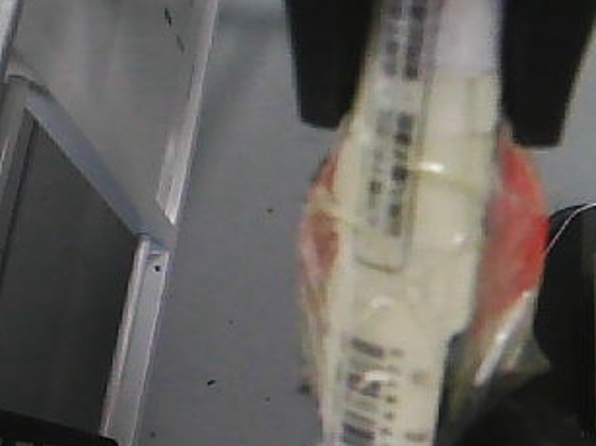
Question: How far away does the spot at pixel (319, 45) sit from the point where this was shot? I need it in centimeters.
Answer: 9.7 centimeters.

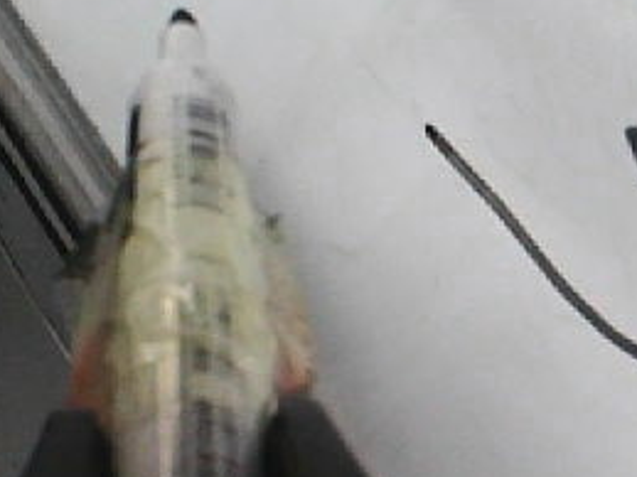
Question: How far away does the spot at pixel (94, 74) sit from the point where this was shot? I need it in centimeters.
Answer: 30.5 centimeters.

